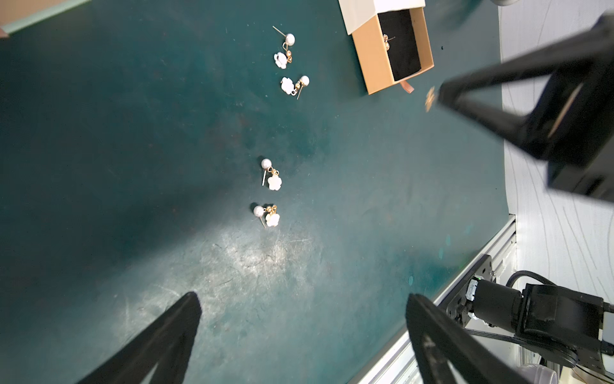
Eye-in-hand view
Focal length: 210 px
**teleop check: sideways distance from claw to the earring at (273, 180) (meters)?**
0.024 metres left

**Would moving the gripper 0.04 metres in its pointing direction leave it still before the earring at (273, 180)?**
yep

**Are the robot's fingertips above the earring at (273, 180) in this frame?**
nope

